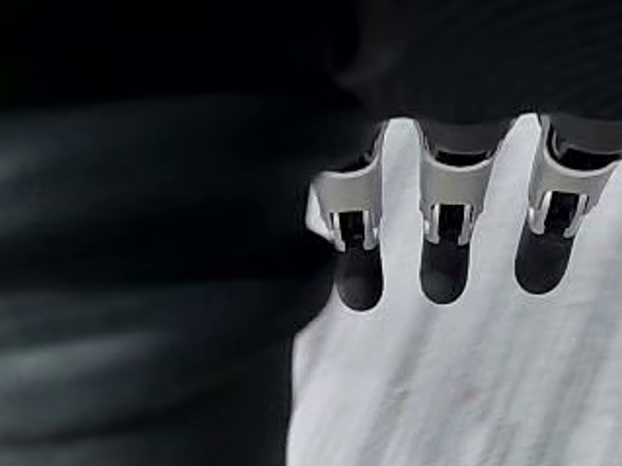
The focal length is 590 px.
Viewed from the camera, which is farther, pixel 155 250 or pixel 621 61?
pixel 621 61

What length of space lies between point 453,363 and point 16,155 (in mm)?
582

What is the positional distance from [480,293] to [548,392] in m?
0.13

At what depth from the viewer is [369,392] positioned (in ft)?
2.02

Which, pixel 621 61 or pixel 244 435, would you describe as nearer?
pixel 244 435

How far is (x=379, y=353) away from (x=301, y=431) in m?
0.12

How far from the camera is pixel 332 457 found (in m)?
0.60

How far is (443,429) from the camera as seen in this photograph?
56.2 centimetres

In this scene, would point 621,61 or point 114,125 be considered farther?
point 621,61

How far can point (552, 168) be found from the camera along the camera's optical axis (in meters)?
0.14

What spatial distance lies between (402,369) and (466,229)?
0.47m

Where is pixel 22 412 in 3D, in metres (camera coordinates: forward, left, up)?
(0.048, 0.022, -0.014)

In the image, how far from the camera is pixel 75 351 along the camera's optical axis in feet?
0.16

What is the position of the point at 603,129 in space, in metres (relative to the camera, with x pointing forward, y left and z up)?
(0.105, -0.053, 0.019)

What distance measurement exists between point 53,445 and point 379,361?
0.60 meters

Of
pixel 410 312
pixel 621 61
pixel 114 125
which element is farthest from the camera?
pixel 410 312

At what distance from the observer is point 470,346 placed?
58.5 centimetres

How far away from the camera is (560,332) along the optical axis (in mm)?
549

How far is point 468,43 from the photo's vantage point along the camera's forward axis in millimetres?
69

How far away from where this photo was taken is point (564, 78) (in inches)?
3.06

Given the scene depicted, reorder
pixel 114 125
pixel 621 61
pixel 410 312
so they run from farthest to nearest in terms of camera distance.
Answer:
1. pixel 410 312
2. pixel 621 61
3. pixel 114 125

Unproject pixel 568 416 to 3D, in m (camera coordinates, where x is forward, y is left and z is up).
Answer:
(0.513, -0.244, -0.171)
